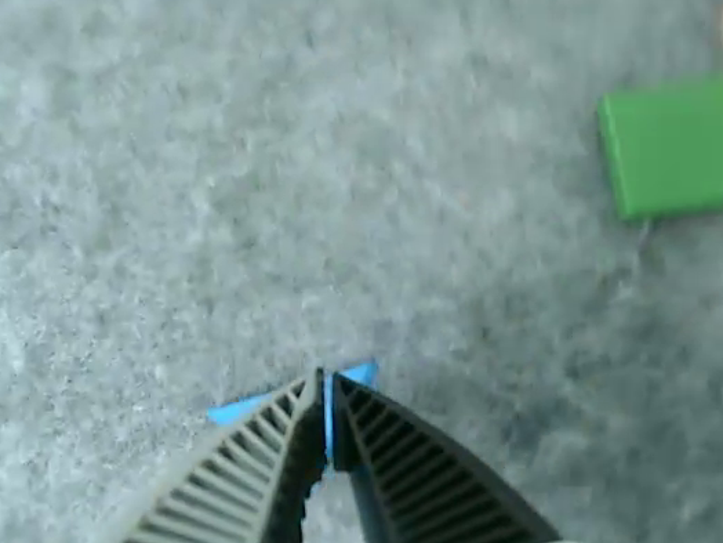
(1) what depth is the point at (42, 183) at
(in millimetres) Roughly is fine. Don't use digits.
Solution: Two hundred two millimetres
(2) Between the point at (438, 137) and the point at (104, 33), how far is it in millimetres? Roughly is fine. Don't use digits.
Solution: One hundred fifteen millimetres
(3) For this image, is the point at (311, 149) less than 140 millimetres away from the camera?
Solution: No
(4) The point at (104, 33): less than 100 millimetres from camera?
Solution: No
